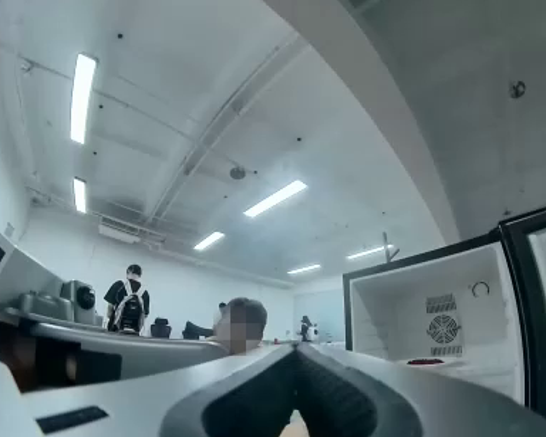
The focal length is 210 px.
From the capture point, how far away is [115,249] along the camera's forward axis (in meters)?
4.579

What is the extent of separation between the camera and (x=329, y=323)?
460.0cm

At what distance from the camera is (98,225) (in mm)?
4272

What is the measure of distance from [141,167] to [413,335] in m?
4.076

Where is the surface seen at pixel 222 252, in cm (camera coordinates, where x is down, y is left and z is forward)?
(89.8, 136.3, 567.3)

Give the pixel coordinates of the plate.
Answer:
[425, 362]

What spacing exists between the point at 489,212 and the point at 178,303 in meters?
7.195

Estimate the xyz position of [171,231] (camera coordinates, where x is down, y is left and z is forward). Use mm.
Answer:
(272, 2443, 4974)

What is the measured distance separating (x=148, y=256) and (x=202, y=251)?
1.356 metres

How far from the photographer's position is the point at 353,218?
4.327 metres

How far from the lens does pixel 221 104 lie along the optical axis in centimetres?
248.8

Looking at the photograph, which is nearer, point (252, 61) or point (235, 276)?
point (252, 61)

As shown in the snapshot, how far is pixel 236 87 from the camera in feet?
7.544

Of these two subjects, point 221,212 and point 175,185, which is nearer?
point 175,185

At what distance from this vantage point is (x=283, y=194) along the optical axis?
114.03 inches

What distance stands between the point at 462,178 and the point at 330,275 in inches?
153.54

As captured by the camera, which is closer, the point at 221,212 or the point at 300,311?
the point at 221,212

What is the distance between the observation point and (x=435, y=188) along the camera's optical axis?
1.510 meters
